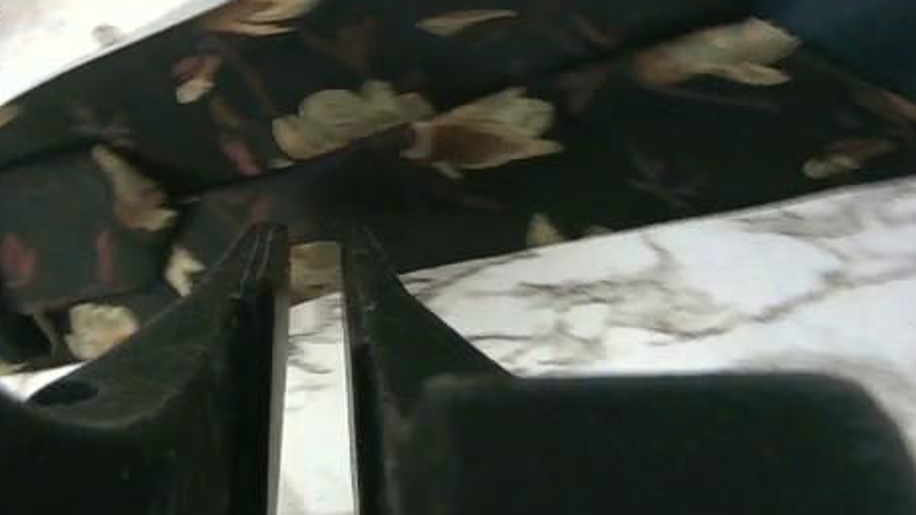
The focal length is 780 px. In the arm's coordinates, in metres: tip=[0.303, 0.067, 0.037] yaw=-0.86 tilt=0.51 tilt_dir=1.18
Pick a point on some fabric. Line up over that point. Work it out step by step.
Fabric: pixel (531, 62)
Going straight down, the gripper lands at: (335, 202)
Gap right in the picture ≈ 0.038 m
Gap up in the picture ≈ 0.035 m
Picture right, in the arm's axes = (cos(yaw), sin(yaw)) = (cos(-0.86), sin(-0.86)) = (0.652, -0.758)
Picture up, in the arm's axes = (-sin(yaw), cos(yaw)) = (0.758, 0.652)
Move = gap right * picture right + gap up * picture up = 0.038 * (0.652, -0.758) + 0.035 * (0.758, 0.652) = (0.051, -0.006) m
Goal = tip + move = (0.303, 0.067) + (0.051, -0.006) = (0.354, 0.061) m
Distance to move = sqrt(0.051^2 + (-0.006)^2) = 0.051 m
Already lined up (within 0.02 m)? 0.051 >= 0.02, so no
